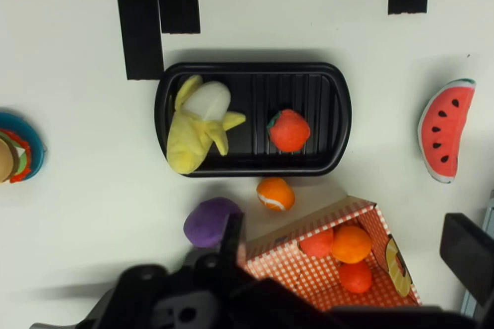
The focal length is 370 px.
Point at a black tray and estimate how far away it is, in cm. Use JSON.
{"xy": [304, 87], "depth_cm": 48.7}
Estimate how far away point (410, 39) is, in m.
0.476
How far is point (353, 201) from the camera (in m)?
0.493
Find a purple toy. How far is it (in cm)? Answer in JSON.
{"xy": [204, 224], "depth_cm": 49.4}
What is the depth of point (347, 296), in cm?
56.5
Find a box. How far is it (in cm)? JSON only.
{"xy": [277, 261], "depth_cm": 57.3}
